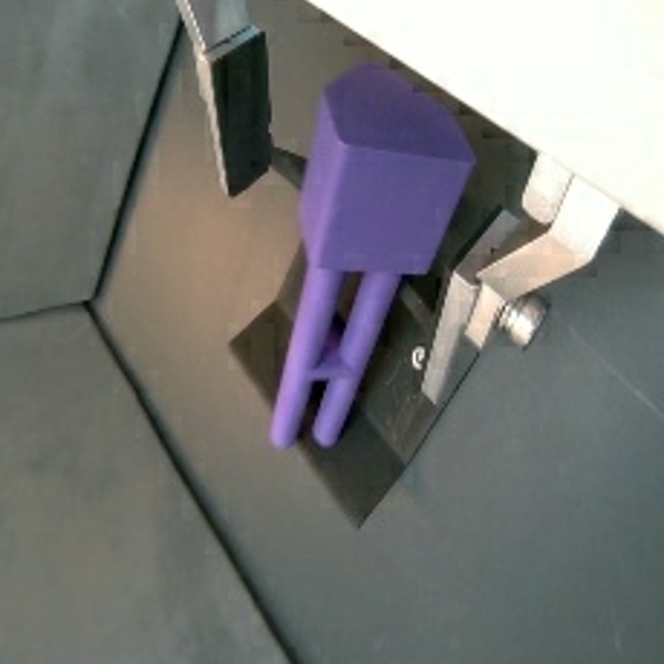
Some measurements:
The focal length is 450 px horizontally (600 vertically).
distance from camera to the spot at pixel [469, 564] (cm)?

25.8

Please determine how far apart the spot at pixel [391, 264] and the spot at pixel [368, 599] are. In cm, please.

19.0

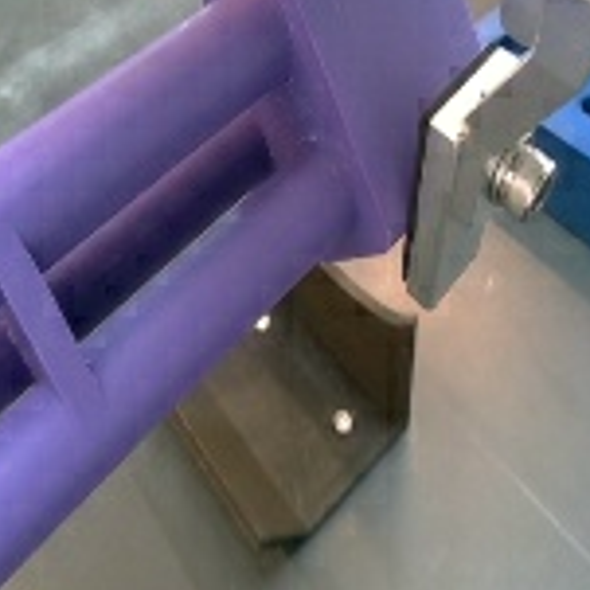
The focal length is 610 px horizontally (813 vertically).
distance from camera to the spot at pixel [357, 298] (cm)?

32.5

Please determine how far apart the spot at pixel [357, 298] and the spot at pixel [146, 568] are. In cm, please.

15.4

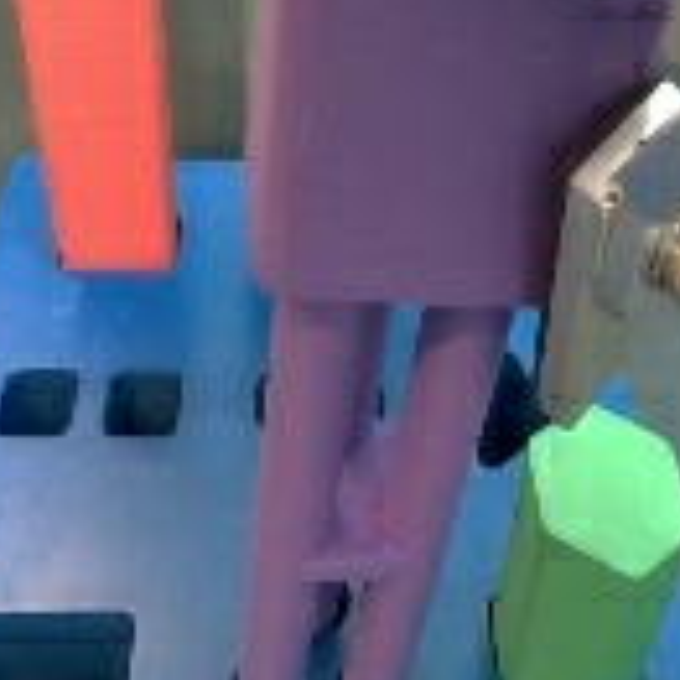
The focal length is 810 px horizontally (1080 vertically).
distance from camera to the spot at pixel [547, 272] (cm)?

13.4

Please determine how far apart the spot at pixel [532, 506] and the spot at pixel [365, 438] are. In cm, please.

4.1

